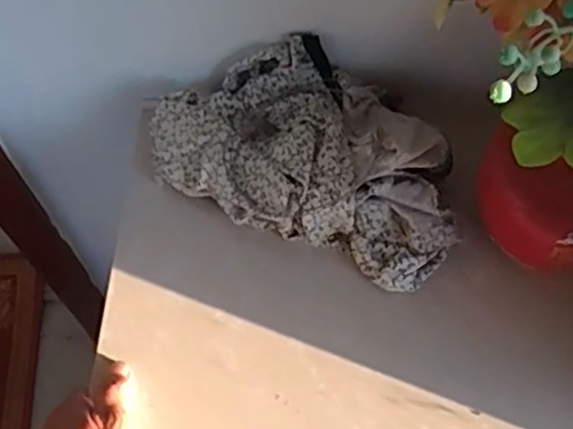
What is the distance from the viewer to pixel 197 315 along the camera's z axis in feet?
1.742

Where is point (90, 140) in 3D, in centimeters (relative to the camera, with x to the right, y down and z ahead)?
(-22.3, -8.4, 80.3)

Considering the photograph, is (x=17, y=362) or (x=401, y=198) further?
(x=17, y=362)

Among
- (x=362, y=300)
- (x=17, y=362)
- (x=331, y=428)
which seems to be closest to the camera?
(x=331, y=428)

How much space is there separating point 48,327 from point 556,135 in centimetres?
110.8

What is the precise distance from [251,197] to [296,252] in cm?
5.8

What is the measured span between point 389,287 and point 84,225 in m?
0.481

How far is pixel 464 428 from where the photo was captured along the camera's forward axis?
0.486 meters

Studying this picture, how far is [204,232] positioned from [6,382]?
2.558ft

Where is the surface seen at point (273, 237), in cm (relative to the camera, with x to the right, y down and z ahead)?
(-1.1, 1.8, 56.2)

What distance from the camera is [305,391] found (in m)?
0.505

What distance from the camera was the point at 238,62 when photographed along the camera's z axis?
1.864 ft

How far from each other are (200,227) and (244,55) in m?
0.144

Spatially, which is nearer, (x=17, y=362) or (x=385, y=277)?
(x=385, y=277)

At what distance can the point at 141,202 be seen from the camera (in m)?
0.592

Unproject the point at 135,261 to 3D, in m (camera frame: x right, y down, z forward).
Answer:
(-0.126, 0.039, 0.586)

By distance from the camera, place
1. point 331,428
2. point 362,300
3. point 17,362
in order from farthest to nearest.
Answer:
1. point 17,362
2. point 362,300
3. point 331,428

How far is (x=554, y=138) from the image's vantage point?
0.355 metres

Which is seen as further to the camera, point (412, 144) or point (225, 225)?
point (225, 225)

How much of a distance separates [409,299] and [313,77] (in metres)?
0.196

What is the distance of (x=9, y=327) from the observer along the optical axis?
1245 millimetres

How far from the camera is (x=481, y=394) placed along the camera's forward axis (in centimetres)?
51.5

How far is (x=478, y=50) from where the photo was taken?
578 mm
